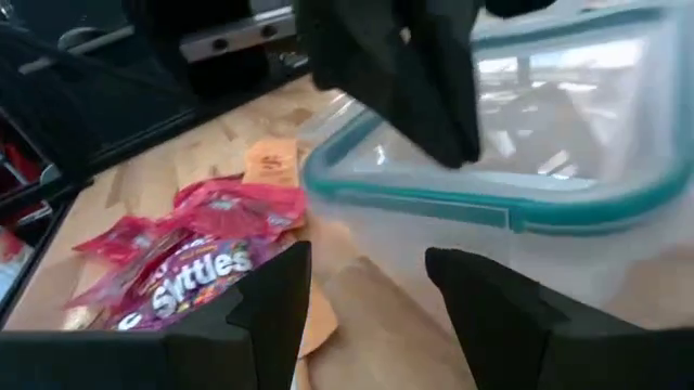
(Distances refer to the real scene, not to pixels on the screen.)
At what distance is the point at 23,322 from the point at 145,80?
435 millimetres

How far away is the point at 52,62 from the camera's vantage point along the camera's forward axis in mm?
517

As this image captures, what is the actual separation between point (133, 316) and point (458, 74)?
0.183 metres

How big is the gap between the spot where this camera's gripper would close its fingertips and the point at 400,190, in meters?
0.029

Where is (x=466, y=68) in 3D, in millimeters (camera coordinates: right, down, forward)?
(35, -36, 99)

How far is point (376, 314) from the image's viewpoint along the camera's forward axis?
0.153m

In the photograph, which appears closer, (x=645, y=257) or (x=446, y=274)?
(x=446, y=274)

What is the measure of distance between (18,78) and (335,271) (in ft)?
1.913

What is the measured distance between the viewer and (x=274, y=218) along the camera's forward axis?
22.6 cm

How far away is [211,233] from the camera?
0.231 m

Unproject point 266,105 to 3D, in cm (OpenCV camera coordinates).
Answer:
(-13.2, -15.3, 59.6)

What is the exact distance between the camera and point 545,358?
2.34 inches

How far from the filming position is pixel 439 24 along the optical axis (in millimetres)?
97

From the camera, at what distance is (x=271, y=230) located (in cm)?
21.7

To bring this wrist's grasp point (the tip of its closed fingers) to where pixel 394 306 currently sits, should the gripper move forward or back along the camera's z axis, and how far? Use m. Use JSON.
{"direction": "forward", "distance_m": 0.045}

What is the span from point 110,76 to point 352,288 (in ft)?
1.877

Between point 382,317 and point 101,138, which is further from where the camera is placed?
point 101,138

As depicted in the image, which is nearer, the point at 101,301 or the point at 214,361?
the point at 214,361

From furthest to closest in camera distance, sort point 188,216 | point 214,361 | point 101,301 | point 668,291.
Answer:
point 188,216
point 101,301
point 668,291
point 214,361

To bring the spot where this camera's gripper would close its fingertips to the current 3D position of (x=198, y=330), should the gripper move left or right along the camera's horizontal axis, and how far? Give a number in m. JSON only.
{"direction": "left", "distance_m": 0.034}

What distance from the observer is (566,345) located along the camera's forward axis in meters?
0.055

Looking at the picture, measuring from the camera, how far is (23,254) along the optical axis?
1.175 feet

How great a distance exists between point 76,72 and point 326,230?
21.42 inches

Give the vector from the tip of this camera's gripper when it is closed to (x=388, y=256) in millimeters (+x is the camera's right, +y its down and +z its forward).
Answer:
(12, 12, 73)

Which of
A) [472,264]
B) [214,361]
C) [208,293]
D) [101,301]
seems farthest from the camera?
[101,301]

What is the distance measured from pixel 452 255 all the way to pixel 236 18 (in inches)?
5.01

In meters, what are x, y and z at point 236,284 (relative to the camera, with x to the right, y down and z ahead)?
(-0.023, 0.019, 0.075)
